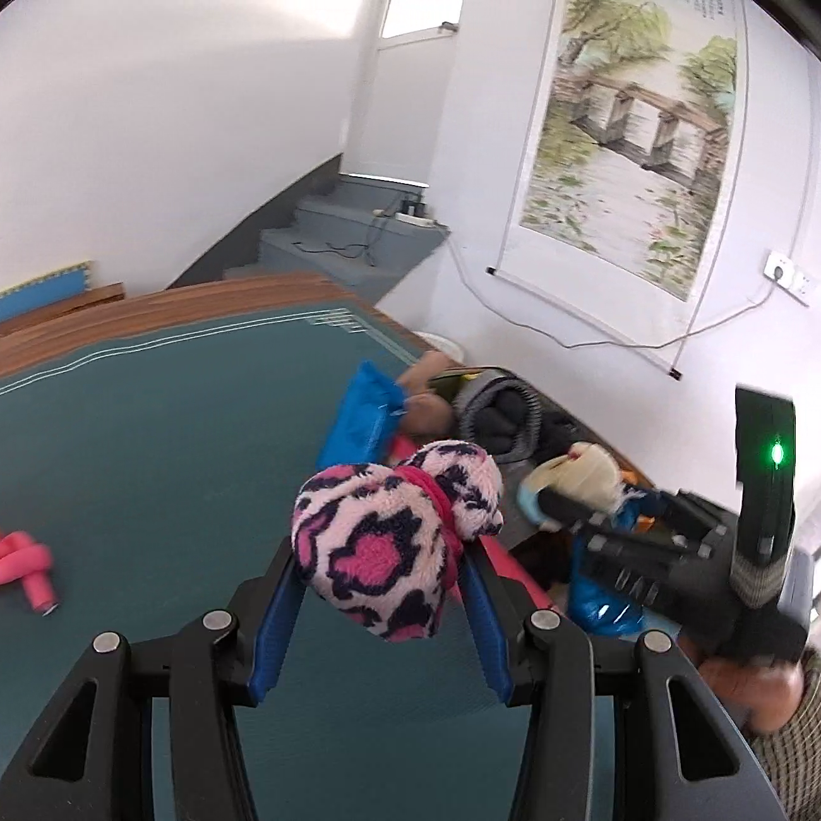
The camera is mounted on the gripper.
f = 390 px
How wide does the hand have to open to take the pink leopard-print cloth at (370, 545)? Roughly is fine.
4 centimetres
